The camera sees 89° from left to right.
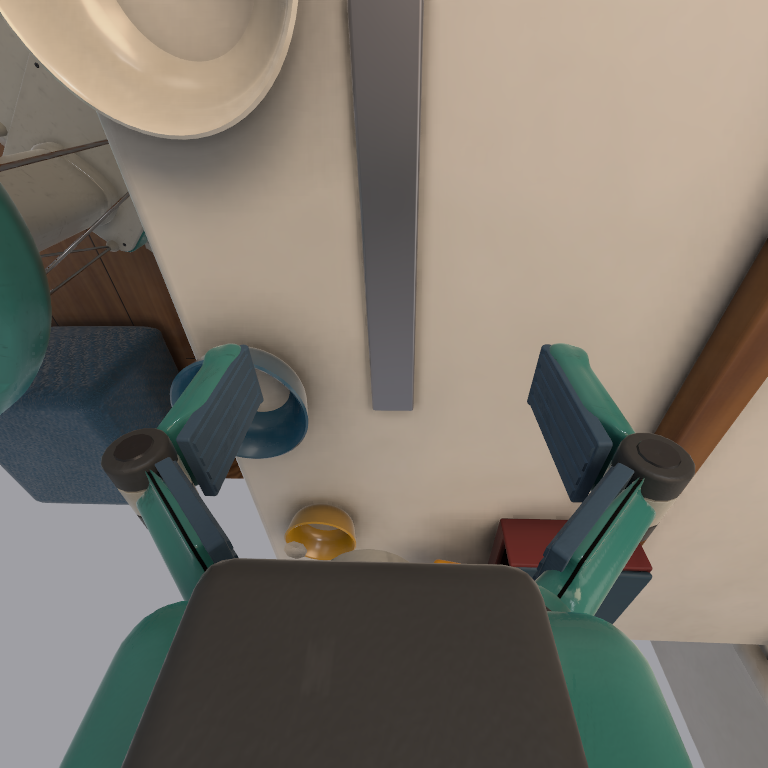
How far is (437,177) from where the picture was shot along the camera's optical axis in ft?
0.628

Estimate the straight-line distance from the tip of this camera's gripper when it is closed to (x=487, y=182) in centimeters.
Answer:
12.0

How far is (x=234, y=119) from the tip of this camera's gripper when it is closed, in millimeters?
116

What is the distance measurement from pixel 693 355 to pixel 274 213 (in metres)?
0.269

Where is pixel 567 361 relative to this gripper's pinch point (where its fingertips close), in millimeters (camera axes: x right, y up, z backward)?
(52, 2, 20)

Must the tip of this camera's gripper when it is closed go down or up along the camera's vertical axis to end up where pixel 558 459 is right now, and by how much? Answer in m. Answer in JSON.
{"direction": "down", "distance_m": 0.026}

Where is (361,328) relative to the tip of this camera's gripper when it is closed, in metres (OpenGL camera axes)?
(-0.017, 0.031, -0.111)

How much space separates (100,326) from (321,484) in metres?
1.389

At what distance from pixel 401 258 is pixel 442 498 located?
0.751 ft

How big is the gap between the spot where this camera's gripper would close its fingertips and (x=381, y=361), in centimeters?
12.1

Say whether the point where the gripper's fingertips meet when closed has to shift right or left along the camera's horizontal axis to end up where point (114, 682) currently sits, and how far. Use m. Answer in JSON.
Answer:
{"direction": "left", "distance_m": 0.036}

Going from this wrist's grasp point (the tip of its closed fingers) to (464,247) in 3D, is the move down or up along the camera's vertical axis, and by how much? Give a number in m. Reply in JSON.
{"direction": "up", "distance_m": 0.070}

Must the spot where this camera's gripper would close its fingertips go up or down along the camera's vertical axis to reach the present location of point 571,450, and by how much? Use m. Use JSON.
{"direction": "down", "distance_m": 0.022}

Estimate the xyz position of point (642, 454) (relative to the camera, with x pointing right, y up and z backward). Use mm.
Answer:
(58, -16, -87)

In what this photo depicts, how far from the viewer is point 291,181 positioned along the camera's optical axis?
0.641 ft

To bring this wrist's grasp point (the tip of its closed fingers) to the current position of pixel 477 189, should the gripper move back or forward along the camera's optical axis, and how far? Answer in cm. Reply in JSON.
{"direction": "forward", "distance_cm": 5.8}

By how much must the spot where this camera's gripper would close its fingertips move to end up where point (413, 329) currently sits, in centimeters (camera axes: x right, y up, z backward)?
(1.5, 2.9, -10.4)

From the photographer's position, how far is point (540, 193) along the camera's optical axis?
194 millimetres

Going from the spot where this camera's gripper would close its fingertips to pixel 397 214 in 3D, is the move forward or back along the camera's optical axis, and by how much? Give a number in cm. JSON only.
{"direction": "forward", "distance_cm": 6.2}

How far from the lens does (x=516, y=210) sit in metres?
0.199
